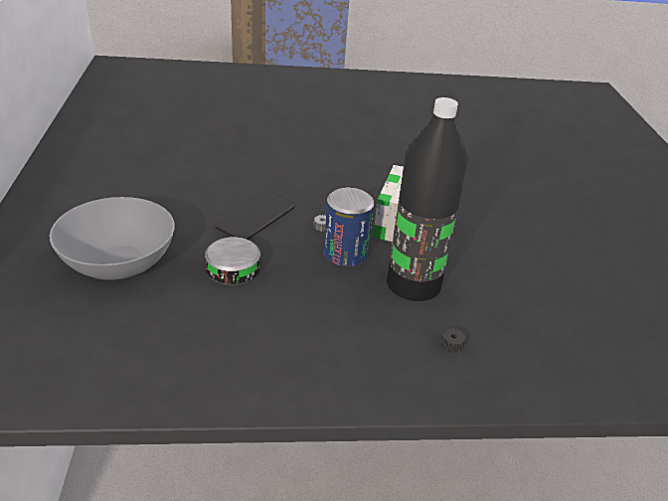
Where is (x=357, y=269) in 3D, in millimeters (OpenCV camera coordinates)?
(38, 31, 1062)

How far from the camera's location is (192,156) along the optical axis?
1316mm

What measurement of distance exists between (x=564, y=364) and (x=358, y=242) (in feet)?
1.174

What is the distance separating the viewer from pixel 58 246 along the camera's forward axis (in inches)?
38.88

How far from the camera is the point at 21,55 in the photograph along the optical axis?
4.048ft

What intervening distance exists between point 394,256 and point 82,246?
1.599 ft

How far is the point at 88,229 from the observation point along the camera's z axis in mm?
1055

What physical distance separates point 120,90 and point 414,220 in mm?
919

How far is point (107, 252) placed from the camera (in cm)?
104.9

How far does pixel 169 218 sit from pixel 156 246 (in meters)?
0.052

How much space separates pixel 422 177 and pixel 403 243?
0.390 ft

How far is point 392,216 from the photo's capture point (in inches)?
43.27

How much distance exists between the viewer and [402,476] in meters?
1.587

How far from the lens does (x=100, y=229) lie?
3.498 ft

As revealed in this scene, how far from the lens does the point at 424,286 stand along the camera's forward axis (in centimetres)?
99.2

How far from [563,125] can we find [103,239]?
108.2cm

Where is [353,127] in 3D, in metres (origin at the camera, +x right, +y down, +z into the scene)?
(0.044, -0.276, 1.468)

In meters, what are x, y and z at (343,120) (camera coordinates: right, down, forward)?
(0.022, -0.296, 1.493)
